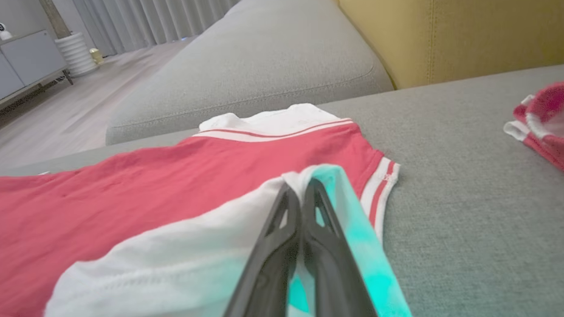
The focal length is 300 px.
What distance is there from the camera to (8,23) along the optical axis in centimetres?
257.2

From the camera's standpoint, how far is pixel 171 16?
11.476 feet

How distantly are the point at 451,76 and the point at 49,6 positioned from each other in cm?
377.2

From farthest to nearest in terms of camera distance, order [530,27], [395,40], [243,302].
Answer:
[395,40] → [530,27] → [243,302]

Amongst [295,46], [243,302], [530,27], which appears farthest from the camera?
[295,46]

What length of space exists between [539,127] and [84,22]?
4461 mm

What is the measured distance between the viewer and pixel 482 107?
0.247m

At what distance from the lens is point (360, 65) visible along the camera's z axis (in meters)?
0.530

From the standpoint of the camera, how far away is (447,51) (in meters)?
0.417

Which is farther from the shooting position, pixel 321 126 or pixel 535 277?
pixel 321 126

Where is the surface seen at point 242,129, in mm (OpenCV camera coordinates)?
(-37, -28, 286)

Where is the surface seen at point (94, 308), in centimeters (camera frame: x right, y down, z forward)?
(-6.4, 5.2, 10.3)

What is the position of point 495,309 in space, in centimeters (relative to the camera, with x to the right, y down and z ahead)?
(8.8, 6.3, 11.5)

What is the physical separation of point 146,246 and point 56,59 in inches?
132.46

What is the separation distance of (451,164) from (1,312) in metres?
0.289

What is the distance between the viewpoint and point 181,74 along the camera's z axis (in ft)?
2.105

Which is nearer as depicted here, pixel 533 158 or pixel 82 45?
pixel 533 158

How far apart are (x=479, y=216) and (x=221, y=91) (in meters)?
0.473

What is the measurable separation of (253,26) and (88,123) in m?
1.357

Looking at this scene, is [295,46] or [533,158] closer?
[533,158]

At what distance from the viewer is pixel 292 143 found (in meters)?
0.244

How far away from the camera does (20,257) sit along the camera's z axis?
21.4 cm

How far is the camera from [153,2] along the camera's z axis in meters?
3.434
